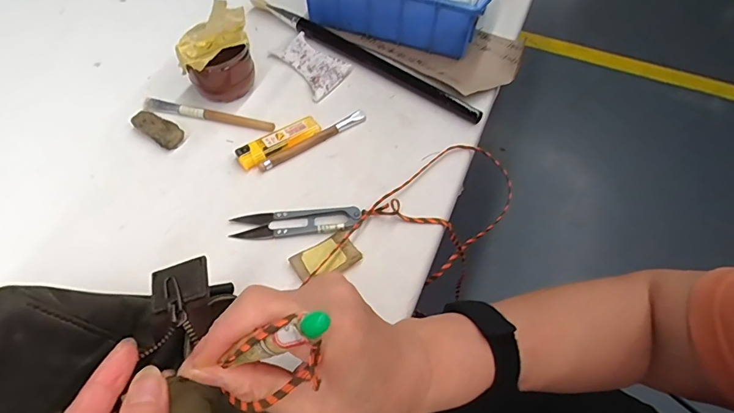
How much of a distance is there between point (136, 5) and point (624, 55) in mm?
1785

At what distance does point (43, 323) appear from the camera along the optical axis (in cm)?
22.6

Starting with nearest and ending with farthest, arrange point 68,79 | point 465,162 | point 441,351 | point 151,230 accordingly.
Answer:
point 441,351
point 151,230
point 465,162
point 68,79

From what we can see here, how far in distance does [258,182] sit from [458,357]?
21.7 centimetres

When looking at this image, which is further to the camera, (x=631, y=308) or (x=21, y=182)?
(x=21, y=182)

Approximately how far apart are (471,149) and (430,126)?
46mm

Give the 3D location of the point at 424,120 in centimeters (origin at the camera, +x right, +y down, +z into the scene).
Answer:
(5.6, -8.3, 42.6)

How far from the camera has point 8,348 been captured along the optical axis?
0.704 ft

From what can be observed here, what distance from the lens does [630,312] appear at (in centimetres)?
30.9

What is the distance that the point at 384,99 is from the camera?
44.2 centimetres

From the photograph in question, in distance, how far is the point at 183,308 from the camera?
0.248 meters

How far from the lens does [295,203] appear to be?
36.4cm

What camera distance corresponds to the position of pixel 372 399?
0.211m

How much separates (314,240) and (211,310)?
10.5cm

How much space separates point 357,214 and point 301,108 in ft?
0.469

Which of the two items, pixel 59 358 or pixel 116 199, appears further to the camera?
pixel 116 199

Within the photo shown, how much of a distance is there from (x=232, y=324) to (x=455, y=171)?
256 millimetres

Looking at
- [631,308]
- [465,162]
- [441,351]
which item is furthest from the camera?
[465,162]

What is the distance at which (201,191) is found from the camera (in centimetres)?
37.0

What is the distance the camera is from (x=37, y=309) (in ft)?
0.734

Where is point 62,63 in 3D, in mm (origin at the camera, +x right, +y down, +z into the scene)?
(-318, -149, 461)

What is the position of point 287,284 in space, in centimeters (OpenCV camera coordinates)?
(-5.9, 5.8, 32.9)

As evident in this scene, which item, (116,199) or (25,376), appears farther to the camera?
(116,199)
